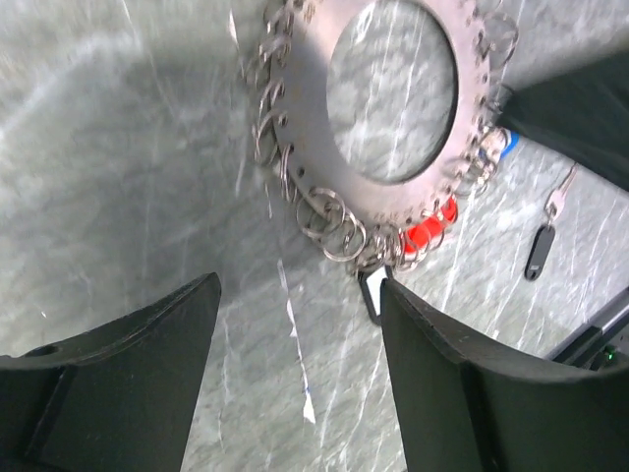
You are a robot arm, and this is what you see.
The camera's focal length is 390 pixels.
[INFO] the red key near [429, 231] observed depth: 23.2 cm
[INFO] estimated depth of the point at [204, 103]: 14.4 cm
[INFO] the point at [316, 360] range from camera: 21.3 cm
